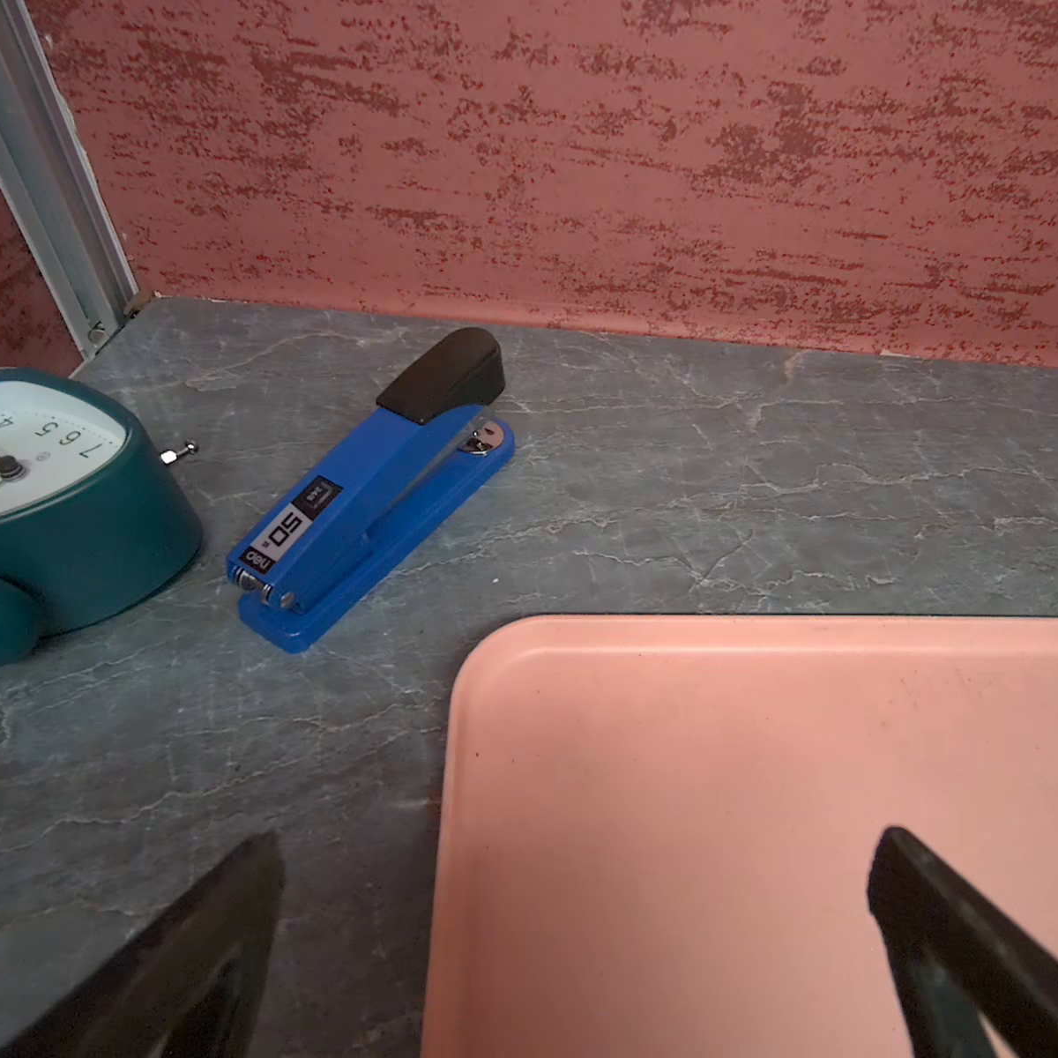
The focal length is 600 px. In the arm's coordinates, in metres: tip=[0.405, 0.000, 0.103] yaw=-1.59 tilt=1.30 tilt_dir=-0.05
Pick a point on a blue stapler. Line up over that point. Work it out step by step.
Blue stapler: at (432, 446)
Spot straight below the gripper: (539, 1009)
Gap right in the image ≈ -0.053 m
Gap up in the image ≈ 0.174 m
Image right, in the arm's axes = (cos(yaw), sin(yaw)) = (cos(-1.59), sin(-1.59)) = (-0.019, -1.000)
Image up, in the arm's axes = (-sin(yaw), cos(yaw)) = (1.000, -0.019)
Move = gap right × image right + gap up × image up = -0.053 × (-0.019, -1.000) + 0.174 × (1.000, -0.019) = (0.175, 0.050) m
Goal = tip + move = (0.405, 0.000) + (0.175, 0.050) = (0.580, 0.050) m
Length of the move = √(0.175² + 0.050²) = 0.182 m
Already lined up (within 0.02 m)? 0.182 ≥ 0.02, so no
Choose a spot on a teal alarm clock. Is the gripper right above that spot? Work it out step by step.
Teal alarm clock: at (9, 519)
Spot straight below the gripper: (539, 1009)
Gap right in the image ≈ -0.170 m
Gap up in the image ≈ 0.104 m
Image right, in the arm's axes = (cos(yaw), sin(yaw)) = (cos(-1.59), sin(-1.59)) = (-0.019, -1.000)
Image up, in the arm's axes = (-sin(yaw), cos(yaw)) = (1.000, -0.019)
Move = gap right × image right + gap up × image up = -0.170 × (-0.019, -1.000) + 0.104 × (1.000, -0.019) = (0.107, 0.168) m
Goal = tip + move = (0.405, 0.000) + (0.107, 0.168) = (0.512, 0.168) m
Length of the move = √(0.107² + 0.168²) = 0.199 m
Lined up (within 0.02 m)? 0.199 ≥ 0.02, so no
